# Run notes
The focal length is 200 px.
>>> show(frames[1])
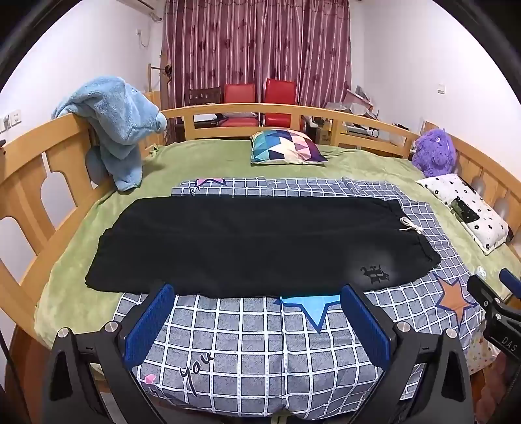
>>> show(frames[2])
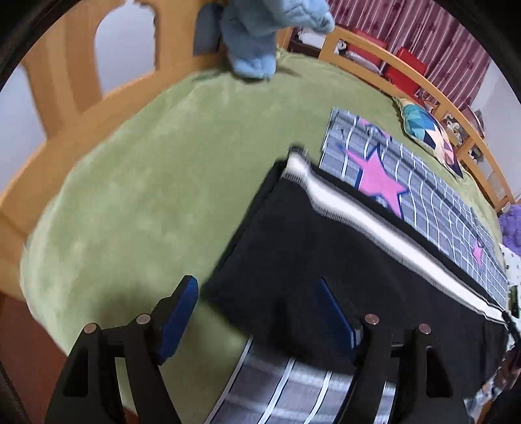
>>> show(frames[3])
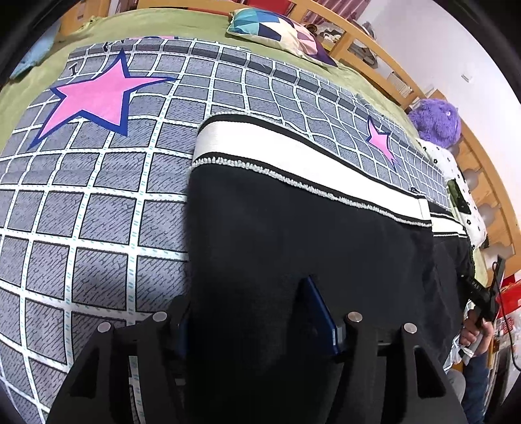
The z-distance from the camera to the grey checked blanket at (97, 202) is 10.1 cm.
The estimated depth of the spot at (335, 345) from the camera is 6.5 cm.
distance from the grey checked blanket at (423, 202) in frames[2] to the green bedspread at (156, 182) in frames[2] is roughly 49.2 cm
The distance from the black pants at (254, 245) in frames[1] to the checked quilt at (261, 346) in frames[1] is 22.5 cm.
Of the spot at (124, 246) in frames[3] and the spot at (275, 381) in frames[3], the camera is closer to the spot at (275, 381) in frames[3].
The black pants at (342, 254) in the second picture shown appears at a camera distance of 20.1 cm.
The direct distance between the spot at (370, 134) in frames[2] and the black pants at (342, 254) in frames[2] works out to 30.2 cm.
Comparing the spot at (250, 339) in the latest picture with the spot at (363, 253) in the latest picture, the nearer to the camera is the spot at (250, 339) in the latest picture.
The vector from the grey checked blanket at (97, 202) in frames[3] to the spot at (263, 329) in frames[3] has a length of 12.8 cm.
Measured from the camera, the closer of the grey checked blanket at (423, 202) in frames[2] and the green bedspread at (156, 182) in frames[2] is the green bedspread.
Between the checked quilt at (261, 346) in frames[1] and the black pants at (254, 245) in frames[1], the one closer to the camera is the checked quilt.
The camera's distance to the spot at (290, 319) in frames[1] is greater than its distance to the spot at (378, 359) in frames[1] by 26.7 cm.
